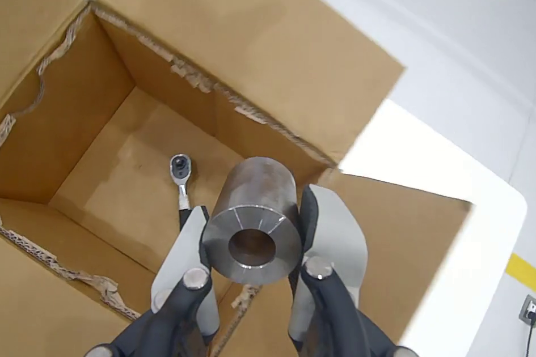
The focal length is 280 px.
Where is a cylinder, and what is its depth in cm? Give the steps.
Location: (250, 239)
Edge pixels: (206, 226), (297, 217)
Size in the image = sqrt((297 - 206)^2 + (226 - 217)^2) = 91 px
True size: about 3.5 cm
Depth = focal length * true size / size in the image = 280 * 3.5 / 91 = 10.8 cm
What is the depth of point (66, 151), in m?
0.347
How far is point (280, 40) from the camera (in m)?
0.260
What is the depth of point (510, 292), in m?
1.178
